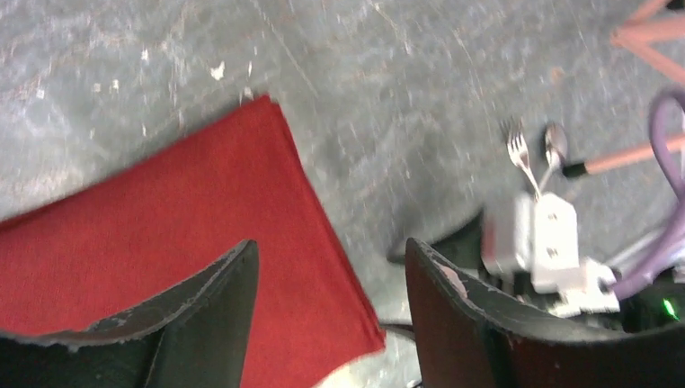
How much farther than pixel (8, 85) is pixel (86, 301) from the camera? About 3.8 cm
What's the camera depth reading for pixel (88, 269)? About 25.2 cm
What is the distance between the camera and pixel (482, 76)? About 37.3 cm
